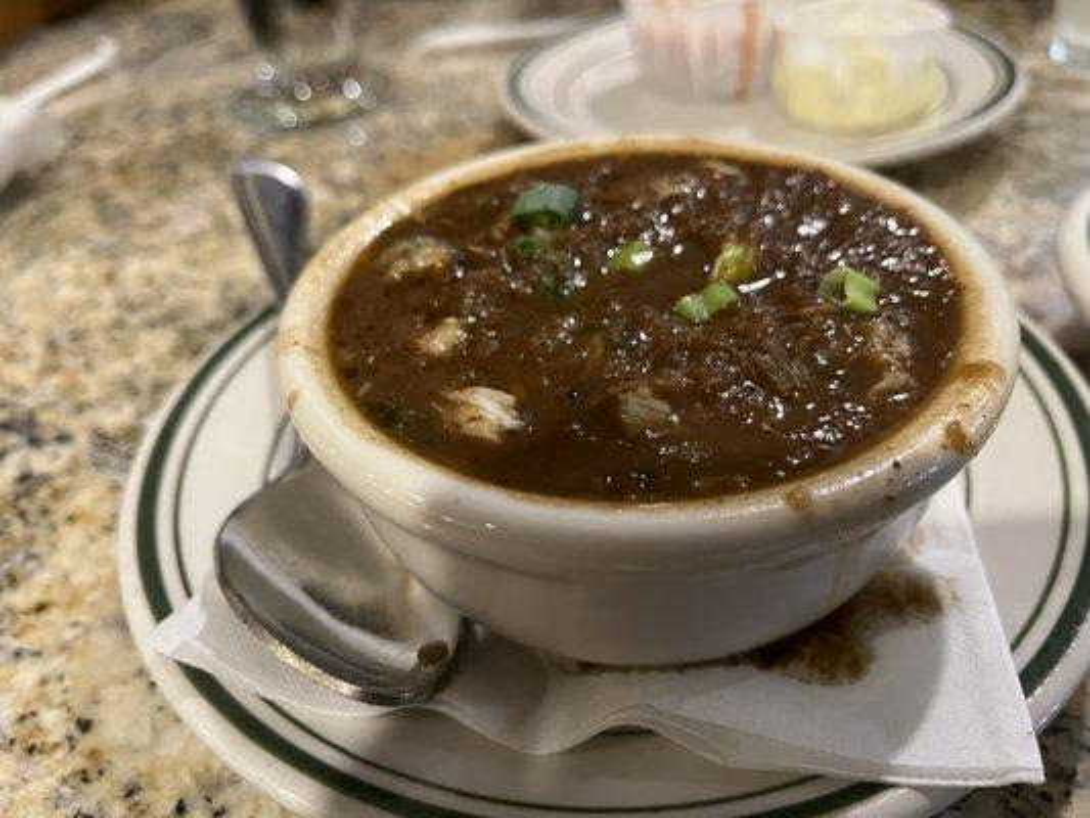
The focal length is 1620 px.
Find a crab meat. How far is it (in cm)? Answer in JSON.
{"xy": [483, 414], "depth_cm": 25.9}
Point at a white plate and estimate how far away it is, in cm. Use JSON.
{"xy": [620, 101], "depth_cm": 49.5}
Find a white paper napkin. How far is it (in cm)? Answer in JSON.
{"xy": [747, 704], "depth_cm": 25.2}
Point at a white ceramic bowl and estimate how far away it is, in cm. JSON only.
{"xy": [647, 542], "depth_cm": 23.4}
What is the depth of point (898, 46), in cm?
44.2
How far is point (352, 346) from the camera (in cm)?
28.1
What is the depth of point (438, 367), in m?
0.272
